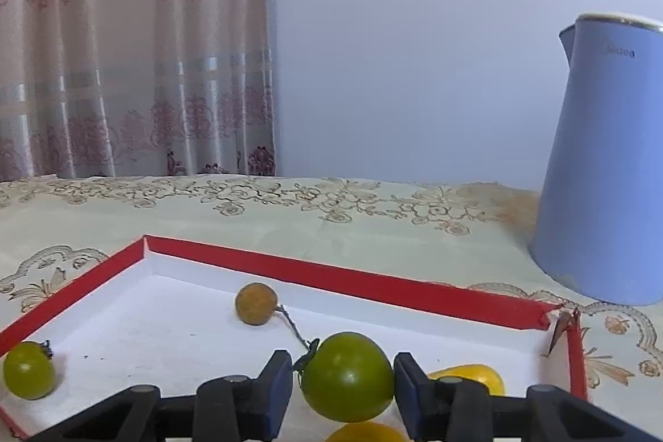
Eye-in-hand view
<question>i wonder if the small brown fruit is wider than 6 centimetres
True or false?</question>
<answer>false</answer>
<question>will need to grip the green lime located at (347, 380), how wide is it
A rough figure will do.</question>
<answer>3 centimetres</answer>
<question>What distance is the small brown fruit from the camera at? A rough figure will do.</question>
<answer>26 centimetres</answer>
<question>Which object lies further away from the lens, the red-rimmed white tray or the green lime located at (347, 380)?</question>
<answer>the red-rimmed white tray</answer>
